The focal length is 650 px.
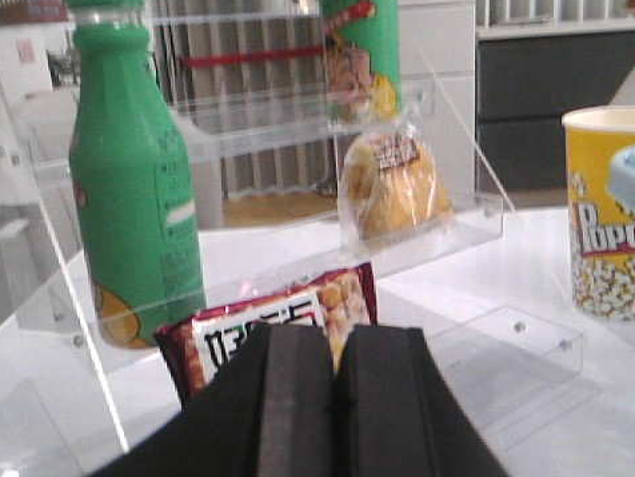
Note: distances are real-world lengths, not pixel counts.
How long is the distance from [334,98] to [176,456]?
1.533 ft

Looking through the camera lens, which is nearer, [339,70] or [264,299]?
[264,299]

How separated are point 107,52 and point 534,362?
0.398 metres

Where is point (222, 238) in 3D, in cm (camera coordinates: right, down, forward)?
(-13.5, 0.0, 93.1)

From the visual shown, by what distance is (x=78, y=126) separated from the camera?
0.365 m

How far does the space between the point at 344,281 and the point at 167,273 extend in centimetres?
10.7

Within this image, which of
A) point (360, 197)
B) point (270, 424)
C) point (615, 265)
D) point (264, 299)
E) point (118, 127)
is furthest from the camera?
point (615, 265)

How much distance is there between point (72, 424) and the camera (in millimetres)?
504

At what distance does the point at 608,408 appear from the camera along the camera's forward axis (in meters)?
0.468

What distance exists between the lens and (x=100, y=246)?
37.2 cm

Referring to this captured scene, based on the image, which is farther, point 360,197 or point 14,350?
point 14,350

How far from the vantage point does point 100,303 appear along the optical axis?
1.265ft

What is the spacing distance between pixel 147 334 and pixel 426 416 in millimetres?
315

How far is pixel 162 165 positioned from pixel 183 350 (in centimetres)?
10.1

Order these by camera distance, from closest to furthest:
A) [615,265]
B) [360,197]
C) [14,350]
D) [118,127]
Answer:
[118,127] < [360,197] < [615,265] < [14,350]

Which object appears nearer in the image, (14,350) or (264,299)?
(264,299)

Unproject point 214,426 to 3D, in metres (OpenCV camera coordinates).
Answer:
(-0.013, 0.024, 0.083)

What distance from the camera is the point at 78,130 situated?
36.4 centimetres

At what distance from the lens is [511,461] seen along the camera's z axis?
423 mm

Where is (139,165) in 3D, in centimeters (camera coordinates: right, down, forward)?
(-9.6, -4.0, 35.6)

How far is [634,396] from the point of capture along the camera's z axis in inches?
18.89

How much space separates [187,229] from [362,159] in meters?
0.170

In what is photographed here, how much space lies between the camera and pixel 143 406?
518 mm
